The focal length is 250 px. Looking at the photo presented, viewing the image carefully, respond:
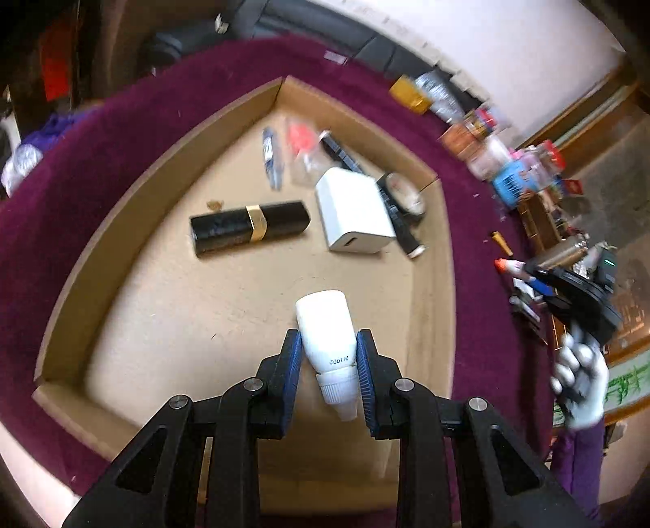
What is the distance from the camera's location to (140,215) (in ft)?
0.344

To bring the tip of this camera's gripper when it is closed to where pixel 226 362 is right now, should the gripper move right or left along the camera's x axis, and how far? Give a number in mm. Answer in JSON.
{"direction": "left", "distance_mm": 52}

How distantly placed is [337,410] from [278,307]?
0.223ft

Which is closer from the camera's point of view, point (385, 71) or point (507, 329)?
point (507, 329)

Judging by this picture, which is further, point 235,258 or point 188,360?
point 235,258

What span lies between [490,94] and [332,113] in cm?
184.6

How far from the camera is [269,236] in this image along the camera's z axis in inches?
6.04

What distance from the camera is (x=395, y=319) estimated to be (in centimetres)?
18.5

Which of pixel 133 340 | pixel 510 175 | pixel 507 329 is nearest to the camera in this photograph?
pixel 133 340

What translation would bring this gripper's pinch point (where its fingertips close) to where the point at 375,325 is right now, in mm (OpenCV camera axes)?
(35, 1, 42)

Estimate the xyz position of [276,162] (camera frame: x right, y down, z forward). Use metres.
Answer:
(-0.041, -0.091, 0.186)

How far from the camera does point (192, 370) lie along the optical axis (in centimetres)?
10.7

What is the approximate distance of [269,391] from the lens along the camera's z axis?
0.250ft

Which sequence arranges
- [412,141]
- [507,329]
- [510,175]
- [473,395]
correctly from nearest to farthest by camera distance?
[473,395] → [507,329] → [412,141] → [510,175]

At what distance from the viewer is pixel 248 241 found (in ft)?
0.479

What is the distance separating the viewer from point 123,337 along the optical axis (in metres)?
0.093

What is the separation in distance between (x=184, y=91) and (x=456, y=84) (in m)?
1.804

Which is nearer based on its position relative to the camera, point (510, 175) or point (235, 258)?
point (235, 258)

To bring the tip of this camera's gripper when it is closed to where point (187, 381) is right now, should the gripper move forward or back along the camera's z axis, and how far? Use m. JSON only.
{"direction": "back", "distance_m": 0.027}

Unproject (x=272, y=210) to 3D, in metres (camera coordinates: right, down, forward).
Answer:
(-0.034, -0.039, 0.148)

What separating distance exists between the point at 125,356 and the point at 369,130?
279mm

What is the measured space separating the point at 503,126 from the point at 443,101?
33.23 inches

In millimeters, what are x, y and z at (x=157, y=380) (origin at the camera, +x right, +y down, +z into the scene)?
(-84, 53, 95)

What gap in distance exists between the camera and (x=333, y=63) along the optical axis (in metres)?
0.393

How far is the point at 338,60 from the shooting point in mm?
425

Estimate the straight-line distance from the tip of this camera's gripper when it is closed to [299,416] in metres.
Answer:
0.048

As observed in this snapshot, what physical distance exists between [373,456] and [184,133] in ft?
0.918
